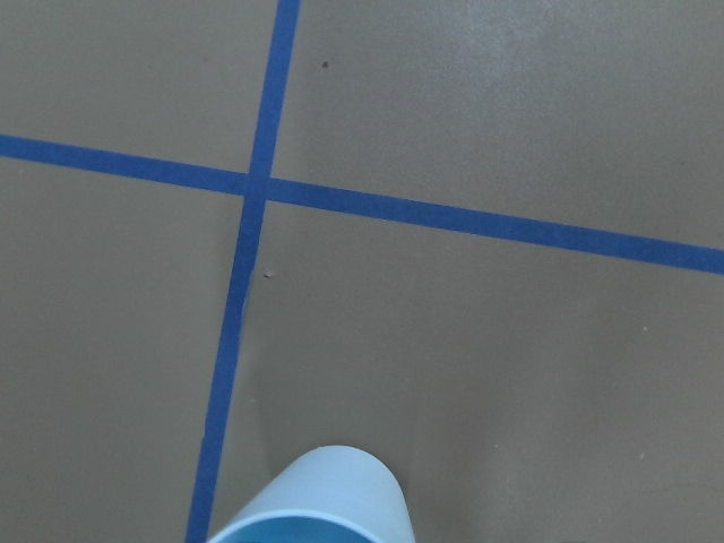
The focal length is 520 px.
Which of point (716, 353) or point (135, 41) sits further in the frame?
point (135, 41)

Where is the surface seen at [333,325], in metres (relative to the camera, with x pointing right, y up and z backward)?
(-0.012, -0.024, -0.231)

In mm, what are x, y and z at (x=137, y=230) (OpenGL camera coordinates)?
(-101, 19, -238)

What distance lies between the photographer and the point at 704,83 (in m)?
0.21

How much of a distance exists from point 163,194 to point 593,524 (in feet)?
0.78

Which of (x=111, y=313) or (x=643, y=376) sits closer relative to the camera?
(x=643, y=376)

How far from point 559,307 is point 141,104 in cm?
20.5

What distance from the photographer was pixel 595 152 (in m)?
0.22

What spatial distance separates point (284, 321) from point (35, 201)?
12.9 centimetres

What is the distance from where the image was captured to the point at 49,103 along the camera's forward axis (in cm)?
24.1

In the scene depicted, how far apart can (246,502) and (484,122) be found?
0.650 ft

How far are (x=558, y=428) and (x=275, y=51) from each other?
8.04 inches

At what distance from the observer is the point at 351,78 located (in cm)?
22.8

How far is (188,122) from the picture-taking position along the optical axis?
0.772ft

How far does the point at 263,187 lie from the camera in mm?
232

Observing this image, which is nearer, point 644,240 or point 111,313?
point 644,240

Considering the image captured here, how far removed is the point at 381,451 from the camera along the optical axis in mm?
230

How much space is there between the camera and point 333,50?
229 mm

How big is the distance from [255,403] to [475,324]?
104mm

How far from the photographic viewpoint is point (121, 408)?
24.0 cm

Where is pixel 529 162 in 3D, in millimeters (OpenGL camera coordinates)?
(72, 46, -222)
